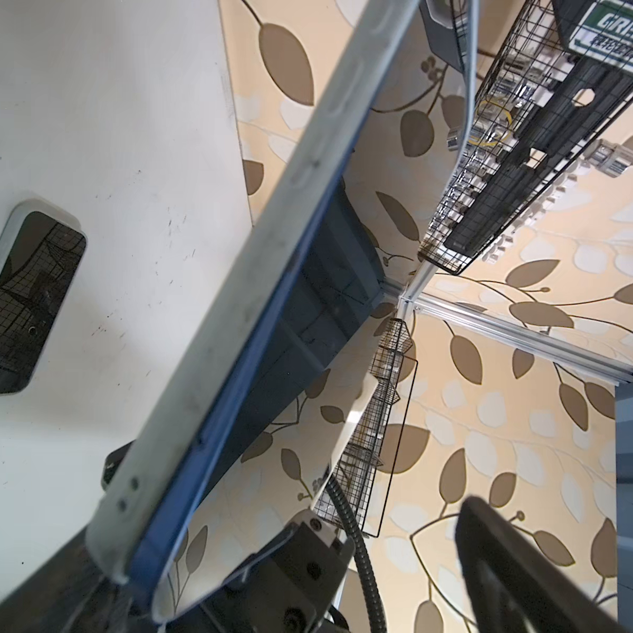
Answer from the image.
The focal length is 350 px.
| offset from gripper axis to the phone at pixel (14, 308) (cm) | left: 23.2, then down: 3.6 |
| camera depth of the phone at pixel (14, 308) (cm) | 28.7 |
